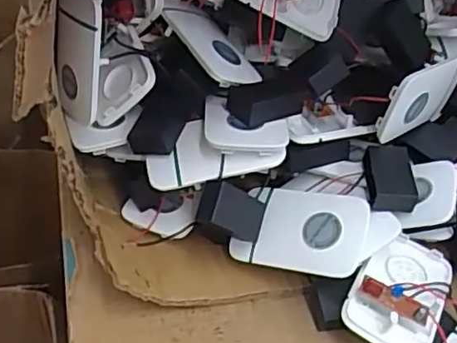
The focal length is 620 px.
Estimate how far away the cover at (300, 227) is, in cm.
42.9
